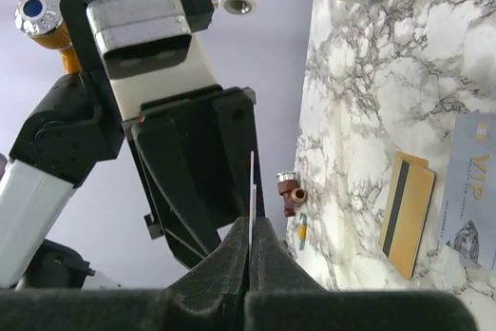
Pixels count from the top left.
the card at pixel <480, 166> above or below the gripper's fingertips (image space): Above.
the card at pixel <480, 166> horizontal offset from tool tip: 130 millimeters to the right.
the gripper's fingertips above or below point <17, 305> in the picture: Above.
